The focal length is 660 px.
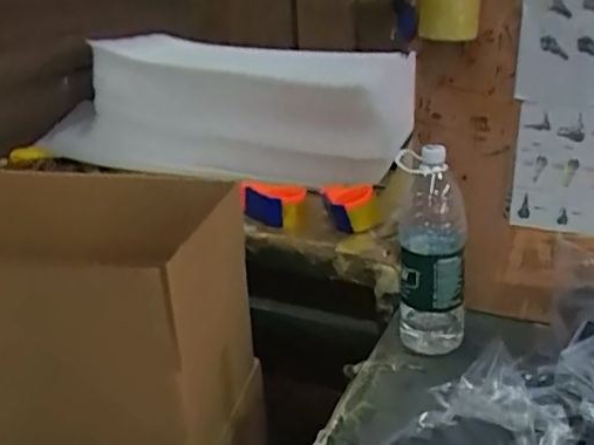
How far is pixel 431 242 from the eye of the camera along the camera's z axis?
0.991 metres

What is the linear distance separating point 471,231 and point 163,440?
22.58 inches

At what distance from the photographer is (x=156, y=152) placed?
156.2 centimetres

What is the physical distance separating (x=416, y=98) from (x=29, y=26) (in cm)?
109.4

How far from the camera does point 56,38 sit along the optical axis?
165.6cm

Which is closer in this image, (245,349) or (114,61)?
(245,349)

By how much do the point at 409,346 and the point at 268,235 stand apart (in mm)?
354

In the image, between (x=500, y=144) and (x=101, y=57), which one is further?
(x=101, y=57)

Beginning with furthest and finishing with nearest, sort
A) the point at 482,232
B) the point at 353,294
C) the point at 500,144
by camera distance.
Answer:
the point at 353,294
the point at 482,232
the point at 500,144

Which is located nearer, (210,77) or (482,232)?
(482,232)

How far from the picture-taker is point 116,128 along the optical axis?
160.1 centimetres

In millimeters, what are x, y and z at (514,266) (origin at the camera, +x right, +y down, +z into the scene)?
(350, 71, 1045)

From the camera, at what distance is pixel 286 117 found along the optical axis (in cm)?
139.0

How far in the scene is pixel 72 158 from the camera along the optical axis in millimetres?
1614

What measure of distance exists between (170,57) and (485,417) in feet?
3.782

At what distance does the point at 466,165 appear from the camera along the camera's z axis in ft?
3.349

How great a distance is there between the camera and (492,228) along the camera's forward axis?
3.444 ft

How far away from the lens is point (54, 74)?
164.7 centimetres

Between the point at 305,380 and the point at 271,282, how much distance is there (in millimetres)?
531

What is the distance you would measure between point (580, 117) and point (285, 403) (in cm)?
112.4

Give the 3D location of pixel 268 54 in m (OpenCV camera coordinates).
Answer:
(-0.062, -0.373, 1.474)

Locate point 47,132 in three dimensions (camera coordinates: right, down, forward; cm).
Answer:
(-60.3, -21.7, 164.3)

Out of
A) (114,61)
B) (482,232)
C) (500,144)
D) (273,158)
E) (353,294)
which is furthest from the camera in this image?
(114,61)
